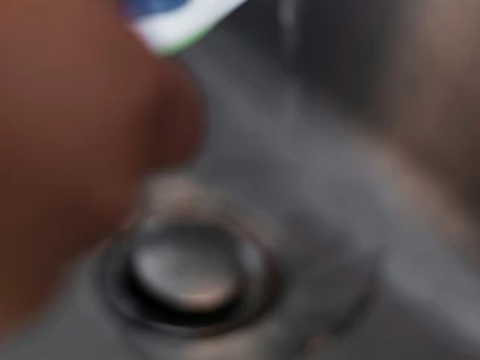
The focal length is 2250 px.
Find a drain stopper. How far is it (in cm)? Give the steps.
Position in the image: (187, 268)
Opposite edges: (129, 253), (244, 283)
Span in the image = sqrt((244 - 129)^2 + (283 - 253)^2) = 119 px
True span: about 4.2 cm
Depth = focal length * true span / span in the image = 2250 * 4.2 / 119 = 79.4 cm
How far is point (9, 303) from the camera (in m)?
0.546
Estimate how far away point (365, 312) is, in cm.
77.2
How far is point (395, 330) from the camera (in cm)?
76.3
